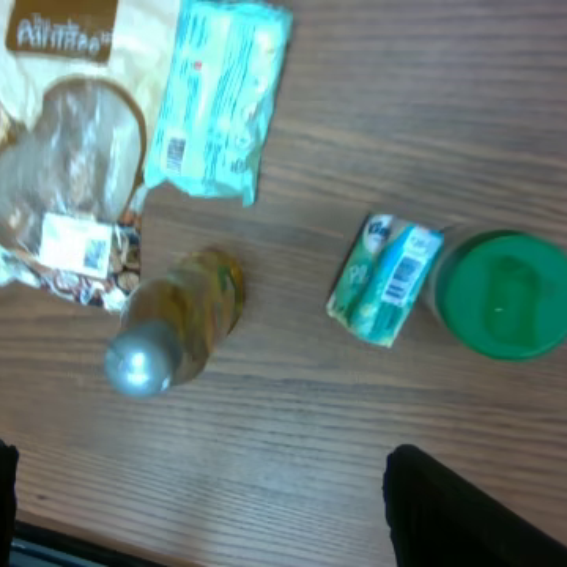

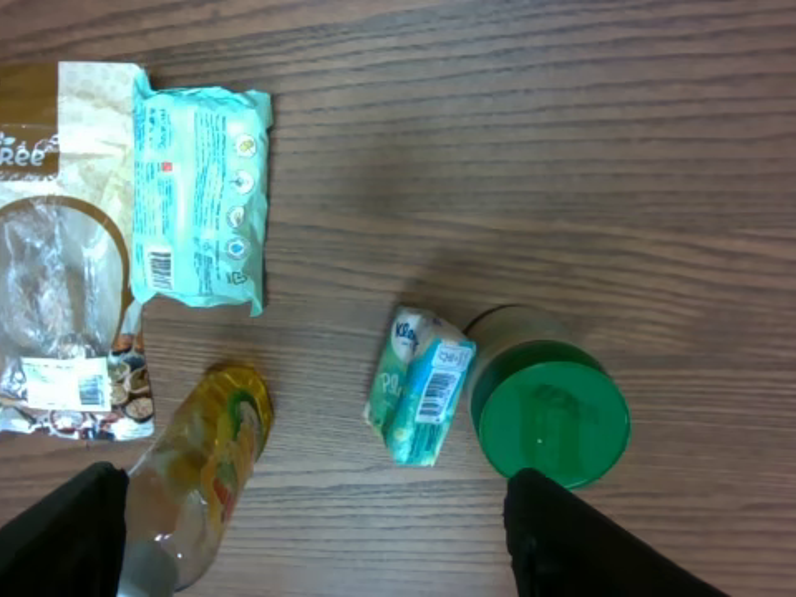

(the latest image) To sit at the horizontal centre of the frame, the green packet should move right.
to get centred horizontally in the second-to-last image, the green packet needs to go left.
